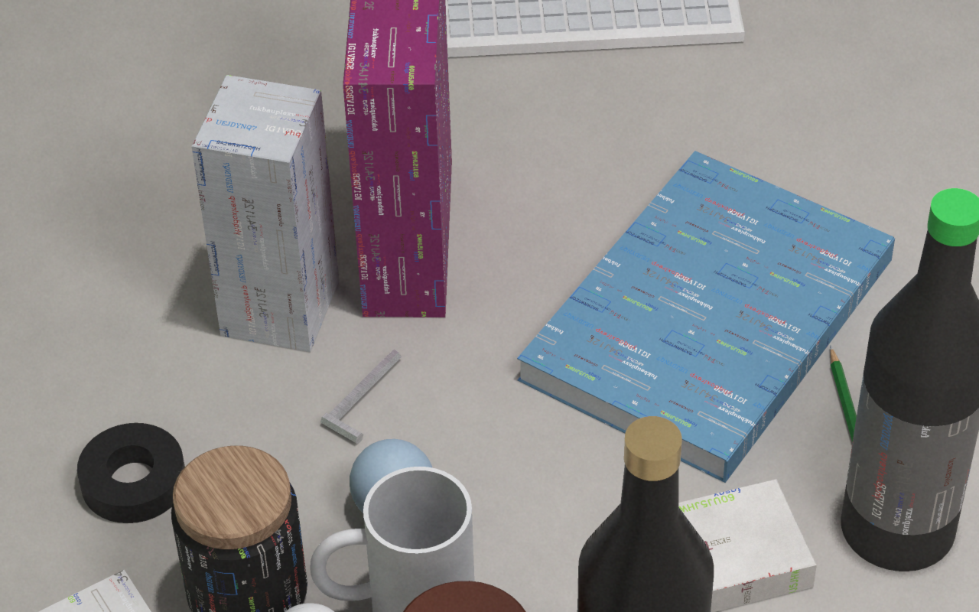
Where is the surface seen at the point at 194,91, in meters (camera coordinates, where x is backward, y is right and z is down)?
(-1.859, -0.233, -0.170)

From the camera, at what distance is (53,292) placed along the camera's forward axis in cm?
171.6

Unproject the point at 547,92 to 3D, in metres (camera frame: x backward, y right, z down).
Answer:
(-1.851, 0.045, -0.168)

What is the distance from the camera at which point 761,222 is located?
1.718 meters

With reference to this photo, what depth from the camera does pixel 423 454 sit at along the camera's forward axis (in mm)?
1553

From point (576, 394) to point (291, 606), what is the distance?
0.258 meters

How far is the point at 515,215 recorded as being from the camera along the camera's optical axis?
1.761m

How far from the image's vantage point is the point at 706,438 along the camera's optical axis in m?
1.583

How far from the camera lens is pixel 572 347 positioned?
1.640m

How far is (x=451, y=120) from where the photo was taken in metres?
1.832

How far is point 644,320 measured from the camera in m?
1.656

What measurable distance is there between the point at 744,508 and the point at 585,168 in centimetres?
35.9

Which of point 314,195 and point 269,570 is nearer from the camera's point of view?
point 269,570

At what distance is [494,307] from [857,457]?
12.74 inches

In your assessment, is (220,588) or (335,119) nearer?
(220,588)

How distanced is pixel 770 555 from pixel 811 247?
280 millimetres

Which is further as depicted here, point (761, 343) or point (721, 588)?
point (761, 343)
